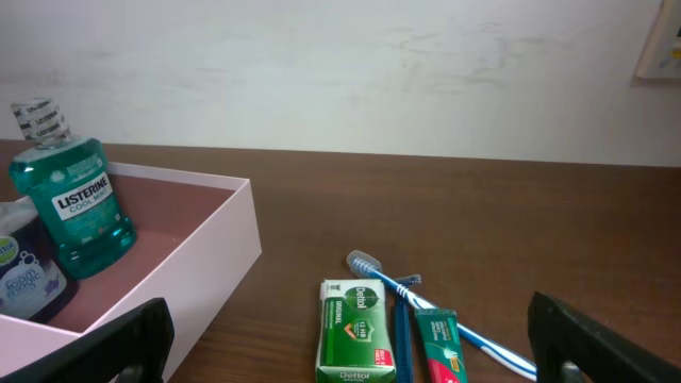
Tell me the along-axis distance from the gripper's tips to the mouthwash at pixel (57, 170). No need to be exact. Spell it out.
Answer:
Twenty-one centimetres.
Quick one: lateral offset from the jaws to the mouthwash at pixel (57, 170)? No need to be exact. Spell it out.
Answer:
Left by twenty-five centimetres.
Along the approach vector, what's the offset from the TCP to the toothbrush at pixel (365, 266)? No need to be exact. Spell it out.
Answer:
Twenty centimetres.
